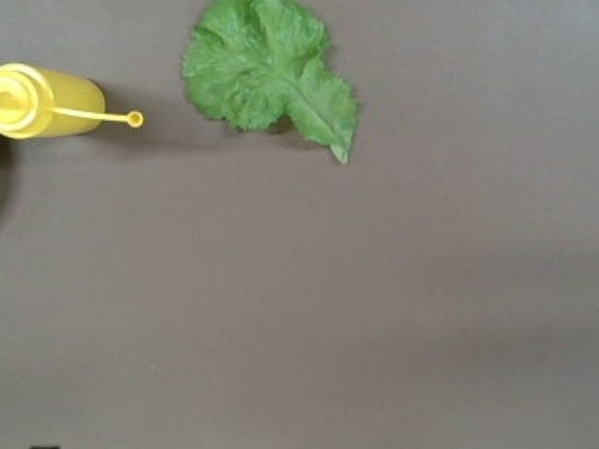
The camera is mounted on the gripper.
Question: In the real world, how wide is the lettuce?
Answer: The true width of the lettuce is 5.6 inches.

Question: Out of the yellow bottle and the lettuce, which one is the farther away?
Answer: Given the yellow bottle and the lettuce, the farther one from the lens is the lettuce.

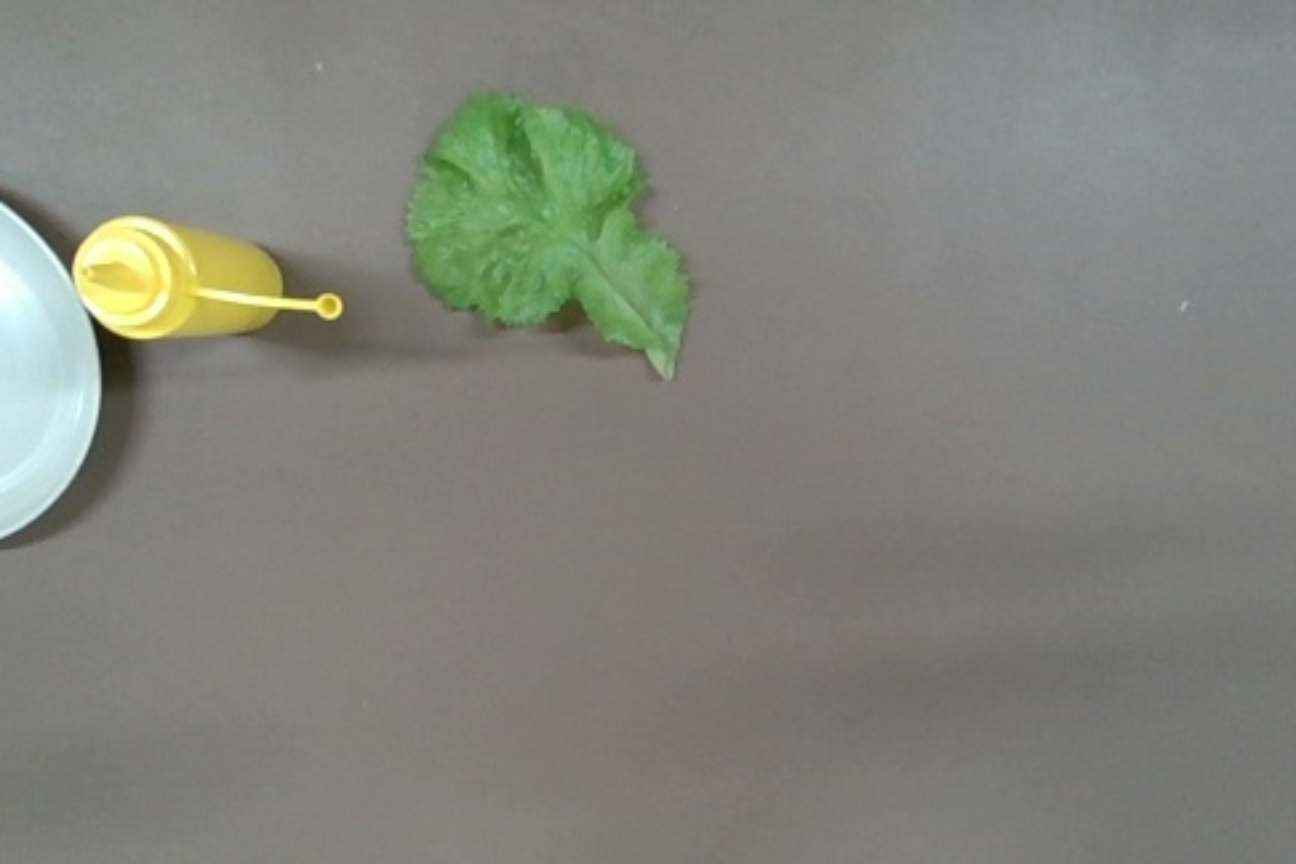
Question: Out of the yellow bottle and the lettuce, which one is the farther away?
Answer: Given the yellow bottle and the lettuce, the farther one from the lens is the lettuce.

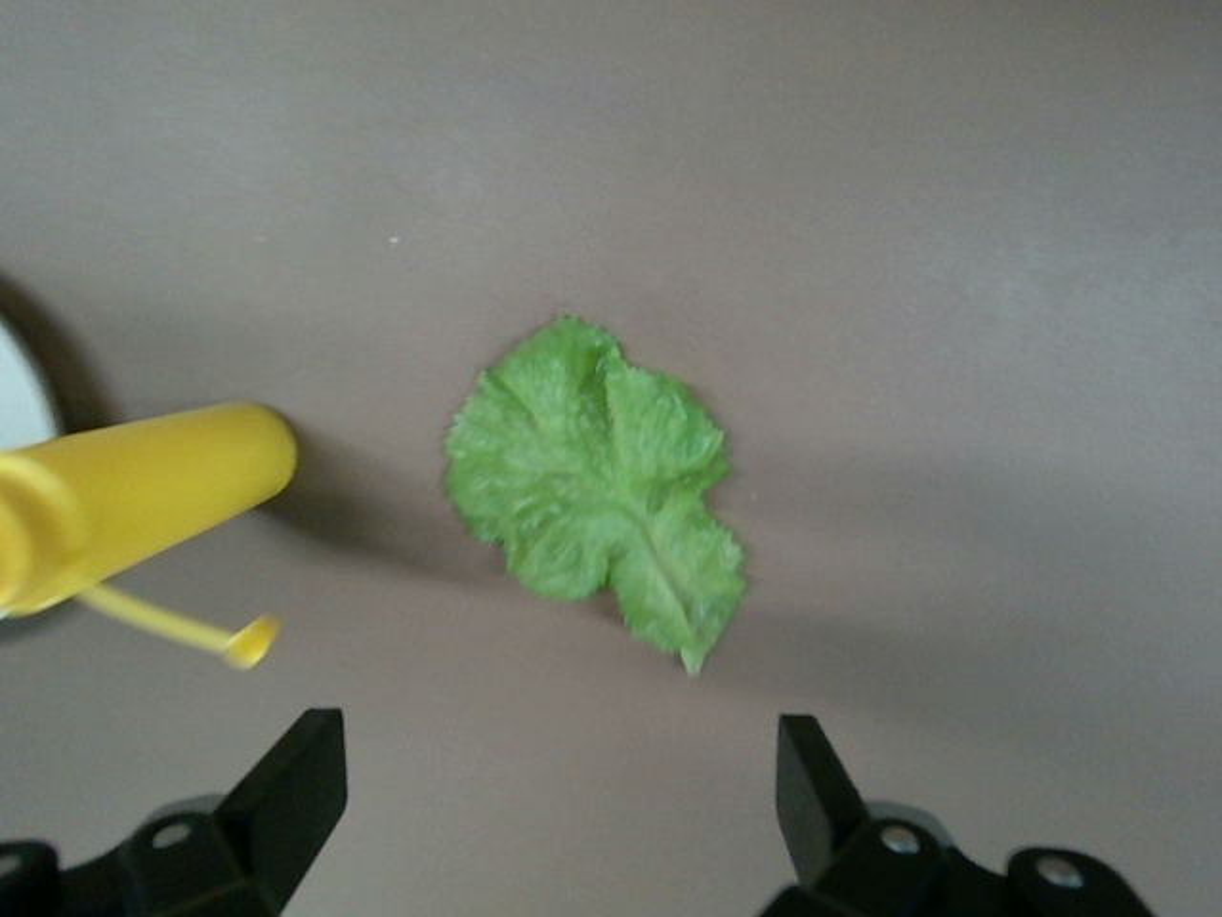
Question: Out of the yellow bottle and the lettuce, which one is the farther away?
Answer: Given the yellow bottle and the lettuce, the farther one from the lens is the lettuce.

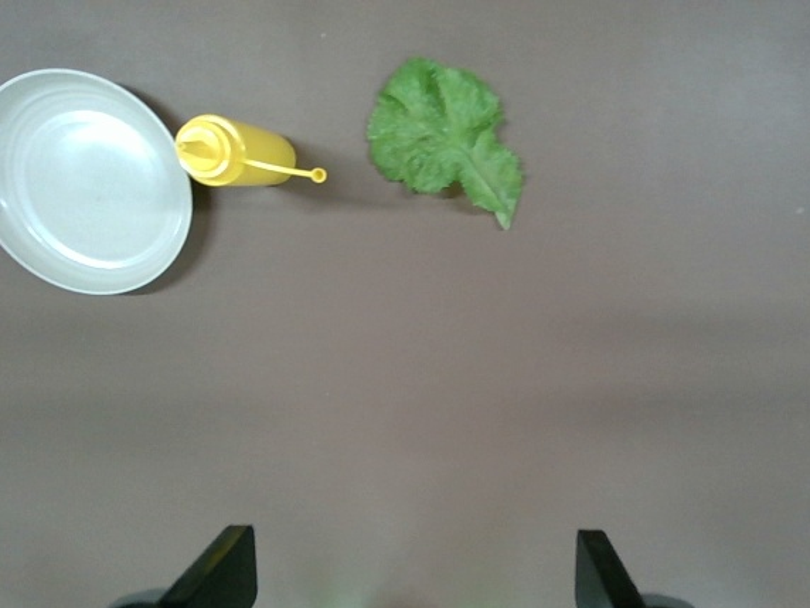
Question: Out of the lettuce and the yellow bottle, which one is the farther away?
Answer: Given the lettuce and the yellow bottle, the farther one from the lens is the lettuce.

